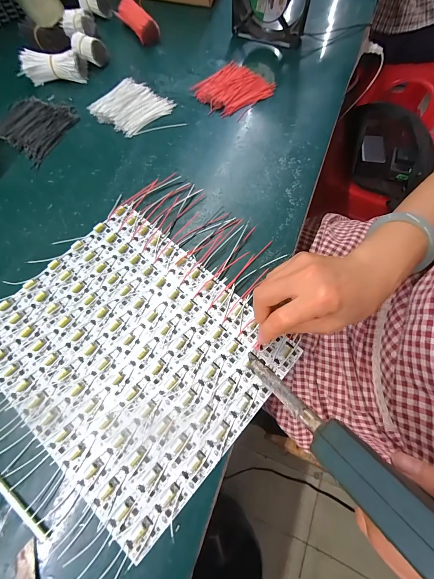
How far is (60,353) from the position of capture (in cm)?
29.1

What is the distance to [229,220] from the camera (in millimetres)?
345

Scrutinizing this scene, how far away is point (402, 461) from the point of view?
7.42 inches

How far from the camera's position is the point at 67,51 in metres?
0.418

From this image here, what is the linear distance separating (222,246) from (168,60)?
1.212ft

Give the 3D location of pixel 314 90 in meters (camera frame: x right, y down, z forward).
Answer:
(0.155, -0.317, 0.426)

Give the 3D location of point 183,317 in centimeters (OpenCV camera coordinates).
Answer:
(-3.8, 3.2, 30.4)

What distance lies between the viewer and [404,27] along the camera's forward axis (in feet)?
2.371

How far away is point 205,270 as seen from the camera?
1.062 feet

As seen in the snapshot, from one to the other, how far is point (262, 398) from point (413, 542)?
15.7 centimetres

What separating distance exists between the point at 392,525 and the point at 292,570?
3.386 ft

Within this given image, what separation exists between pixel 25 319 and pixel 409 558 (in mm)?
368

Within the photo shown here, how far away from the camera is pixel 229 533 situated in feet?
2.452

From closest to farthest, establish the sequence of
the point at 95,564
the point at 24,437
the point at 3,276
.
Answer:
1. the point at 95,564
2. the point at 24,437
3. the point at 3,276

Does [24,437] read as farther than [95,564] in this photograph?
Yes

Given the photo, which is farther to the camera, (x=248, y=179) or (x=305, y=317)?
(x=248, y=179)

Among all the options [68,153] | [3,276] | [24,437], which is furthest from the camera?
[68,153]

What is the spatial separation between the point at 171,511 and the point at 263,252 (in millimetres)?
280

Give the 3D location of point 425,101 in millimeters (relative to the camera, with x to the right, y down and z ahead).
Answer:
(906, -814, 1162)

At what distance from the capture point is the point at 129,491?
0.247 meters

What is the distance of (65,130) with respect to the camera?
407 mm

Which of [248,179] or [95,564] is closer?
[95,564]

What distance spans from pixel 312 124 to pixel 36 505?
561 millimetres
